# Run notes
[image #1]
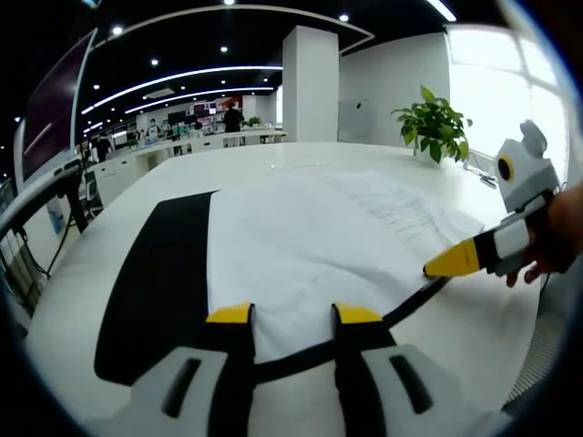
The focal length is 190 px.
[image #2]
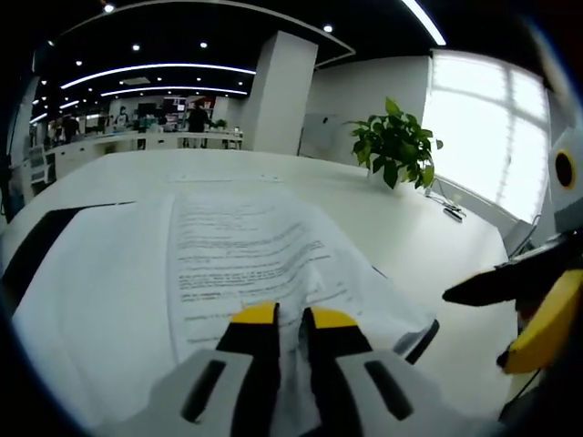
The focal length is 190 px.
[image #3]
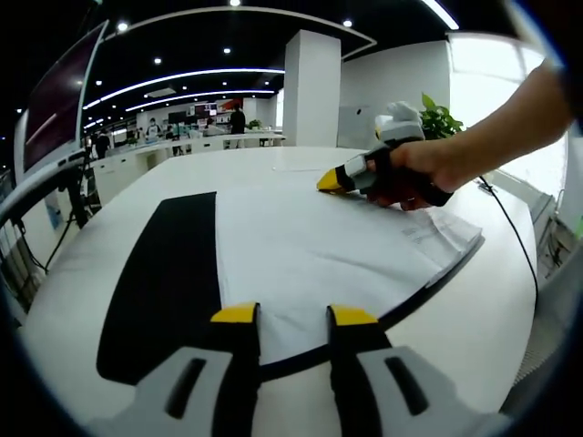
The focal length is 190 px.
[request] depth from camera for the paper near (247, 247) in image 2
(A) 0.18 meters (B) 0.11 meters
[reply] (A) 0.18 meters
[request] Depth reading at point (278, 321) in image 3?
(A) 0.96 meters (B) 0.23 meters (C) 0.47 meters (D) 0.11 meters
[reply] (D) 0.11 meters
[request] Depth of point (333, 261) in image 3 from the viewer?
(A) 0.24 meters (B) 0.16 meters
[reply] (B) 0.16 meters
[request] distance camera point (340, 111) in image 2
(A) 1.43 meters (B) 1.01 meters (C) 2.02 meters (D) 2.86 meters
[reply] (D) 2.86 meters
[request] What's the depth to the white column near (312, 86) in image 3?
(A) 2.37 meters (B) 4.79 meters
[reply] (A) 2.37 meters
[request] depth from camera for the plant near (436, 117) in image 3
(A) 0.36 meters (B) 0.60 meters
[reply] (B) 0.60 meters
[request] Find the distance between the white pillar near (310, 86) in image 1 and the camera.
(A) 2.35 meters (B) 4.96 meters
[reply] (A) 2.35 meters
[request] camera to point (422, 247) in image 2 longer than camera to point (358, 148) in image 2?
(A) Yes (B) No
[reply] (B) No
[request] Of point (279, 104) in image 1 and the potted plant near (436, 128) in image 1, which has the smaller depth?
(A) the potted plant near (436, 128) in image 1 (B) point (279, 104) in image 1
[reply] (A) the potted plant near (436, 128) in image 1
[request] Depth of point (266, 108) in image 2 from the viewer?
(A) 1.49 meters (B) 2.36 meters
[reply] (B) 2.36 meters
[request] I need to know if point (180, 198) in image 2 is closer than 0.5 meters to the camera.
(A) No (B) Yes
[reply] (B) Yes
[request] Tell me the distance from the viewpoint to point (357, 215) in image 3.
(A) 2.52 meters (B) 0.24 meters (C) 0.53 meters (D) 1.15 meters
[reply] (B) 0.24 meters
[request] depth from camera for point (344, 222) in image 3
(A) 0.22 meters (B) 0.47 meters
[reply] (A) 0.22 meters
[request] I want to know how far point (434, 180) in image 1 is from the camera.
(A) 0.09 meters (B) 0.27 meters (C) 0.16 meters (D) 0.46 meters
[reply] (D) 0.46 meters
